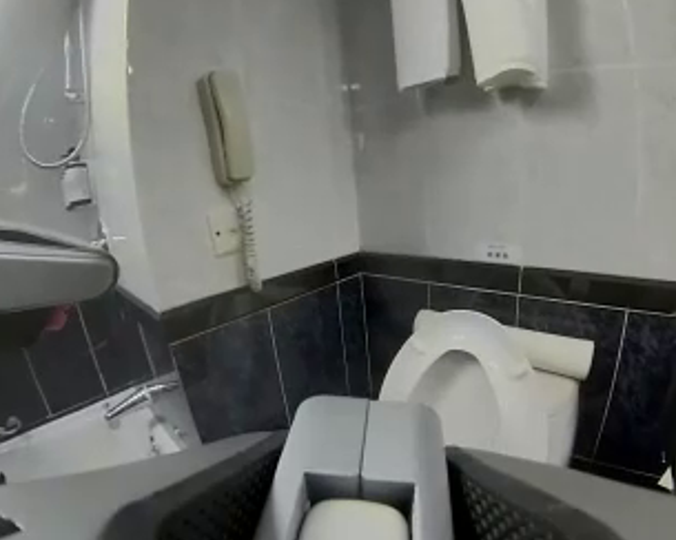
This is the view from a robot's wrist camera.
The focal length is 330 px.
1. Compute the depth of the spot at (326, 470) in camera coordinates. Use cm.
about 8.7 cm
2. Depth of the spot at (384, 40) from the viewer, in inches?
about 29.0 in
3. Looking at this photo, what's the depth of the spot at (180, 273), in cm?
about 59.8 cm
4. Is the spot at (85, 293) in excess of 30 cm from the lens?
no
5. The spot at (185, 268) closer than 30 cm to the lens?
no
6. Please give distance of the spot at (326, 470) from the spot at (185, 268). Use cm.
about 59.2 cm
